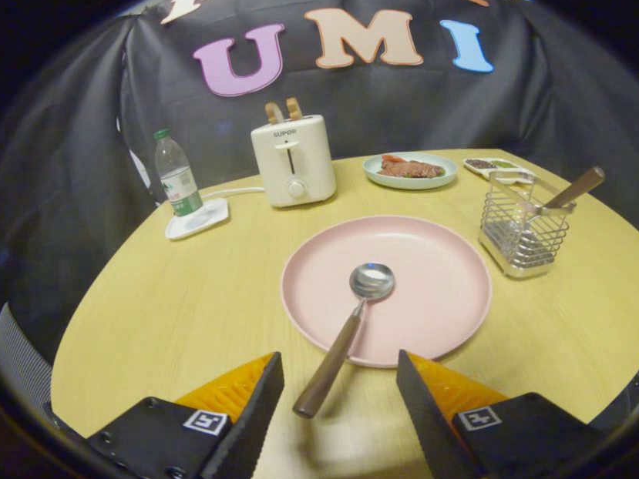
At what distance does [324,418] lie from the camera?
0.141m

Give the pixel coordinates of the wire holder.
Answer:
(523, 232)

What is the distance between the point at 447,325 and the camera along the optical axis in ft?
0.624

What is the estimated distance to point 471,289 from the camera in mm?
214

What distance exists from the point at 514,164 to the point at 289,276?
68.1 centimetres

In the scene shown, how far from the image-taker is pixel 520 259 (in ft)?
0.685

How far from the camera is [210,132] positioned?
27.89 inches

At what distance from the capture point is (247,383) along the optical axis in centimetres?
9.9

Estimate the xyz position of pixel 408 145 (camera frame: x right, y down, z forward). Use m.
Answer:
(0.291, -0.368, 0.757)

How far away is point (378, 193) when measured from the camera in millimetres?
461

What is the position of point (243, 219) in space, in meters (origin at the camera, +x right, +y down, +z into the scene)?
(-0.143, -0.046, 0.461)

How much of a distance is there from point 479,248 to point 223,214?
45.2cm

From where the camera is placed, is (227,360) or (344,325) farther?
(227,360)

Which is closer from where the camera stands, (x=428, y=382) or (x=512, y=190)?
(x=428, y=382)

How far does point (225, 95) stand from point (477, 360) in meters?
0.920

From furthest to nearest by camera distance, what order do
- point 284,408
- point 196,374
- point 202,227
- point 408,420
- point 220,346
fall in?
point 202,227
point 220,346
point 196,374
point 284,408
point 408,420

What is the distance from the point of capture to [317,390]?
0.113 metres

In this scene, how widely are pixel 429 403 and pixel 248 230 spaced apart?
39.3 centimetres
